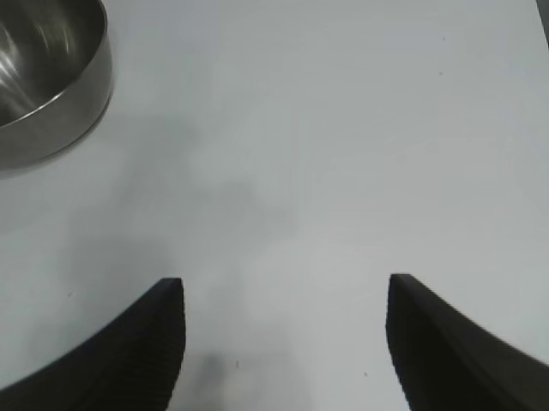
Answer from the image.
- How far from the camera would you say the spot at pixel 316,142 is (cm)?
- 36 cm
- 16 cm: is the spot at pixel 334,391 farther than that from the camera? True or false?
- True
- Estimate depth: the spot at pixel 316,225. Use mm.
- 324 mm
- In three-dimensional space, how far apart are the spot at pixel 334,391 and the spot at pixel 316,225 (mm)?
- 112 mm
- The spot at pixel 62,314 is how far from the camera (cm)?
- 29 cm
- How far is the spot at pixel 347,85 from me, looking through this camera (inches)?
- 16 in
